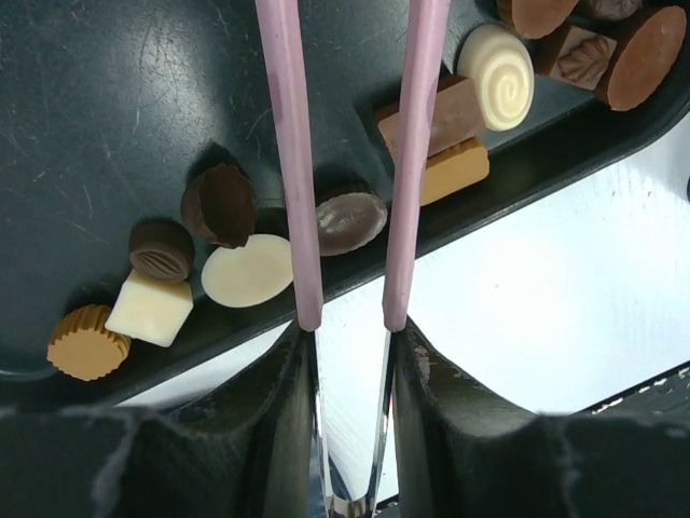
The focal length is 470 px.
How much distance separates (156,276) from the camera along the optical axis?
18.2cm

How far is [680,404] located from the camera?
33.9 cm

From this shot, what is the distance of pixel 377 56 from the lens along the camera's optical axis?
163 mm

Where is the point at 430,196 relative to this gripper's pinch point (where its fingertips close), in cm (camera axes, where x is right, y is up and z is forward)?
(3.1, 4.3, 3.2)

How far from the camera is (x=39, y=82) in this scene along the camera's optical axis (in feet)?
0.496

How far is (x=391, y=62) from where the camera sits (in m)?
0.165

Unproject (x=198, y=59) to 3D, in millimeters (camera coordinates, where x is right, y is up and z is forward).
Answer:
(-48, 66, 155)

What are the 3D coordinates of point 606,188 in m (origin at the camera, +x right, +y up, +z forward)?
(0.123, 0.033, 0.214)

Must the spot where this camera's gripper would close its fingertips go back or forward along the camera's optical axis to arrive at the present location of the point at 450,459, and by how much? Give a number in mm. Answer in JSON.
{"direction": "back", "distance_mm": 100}

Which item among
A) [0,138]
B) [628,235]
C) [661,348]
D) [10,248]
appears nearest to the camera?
[0,138]

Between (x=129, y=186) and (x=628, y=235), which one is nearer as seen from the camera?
(x=129, y=186)

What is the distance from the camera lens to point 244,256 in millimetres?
185

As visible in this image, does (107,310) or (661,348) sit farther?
(661,348)

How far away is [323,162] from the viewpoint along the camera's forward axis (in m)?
0.183

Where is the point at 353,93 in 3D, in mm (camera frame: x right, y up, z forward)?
(3, 60, 169)

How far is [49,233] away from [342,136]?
0.387ft

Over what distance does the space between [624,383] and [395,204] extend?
29.5cm

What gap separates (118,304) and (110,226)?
0.031m

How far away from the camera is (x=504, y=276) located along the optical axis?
9.23 inches

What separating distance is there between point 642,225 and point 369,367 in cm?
15.9

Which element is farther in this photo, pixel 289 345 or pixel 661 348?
pixel 661 348

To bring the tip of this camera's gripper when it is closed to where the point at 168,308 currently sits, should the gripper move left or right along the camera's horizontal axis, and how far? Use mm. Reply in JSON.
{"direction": "left", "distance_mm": 73}

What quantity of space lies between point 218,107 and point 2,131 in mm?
71

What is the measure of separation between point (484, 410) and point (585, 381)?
0.893 ft

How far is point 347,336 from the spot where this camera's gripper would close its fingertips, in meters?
0.092

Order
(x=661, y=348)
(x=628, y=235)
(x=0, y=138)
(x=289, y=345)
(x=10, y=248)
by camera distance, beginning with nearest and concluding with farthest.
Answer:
(x=289, y=345) < (x=0, y=138) < (x=10, y=248) < (x=628, y=235) < (x=661, y=348)

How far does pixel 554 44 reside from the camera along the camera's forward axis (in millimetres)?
160
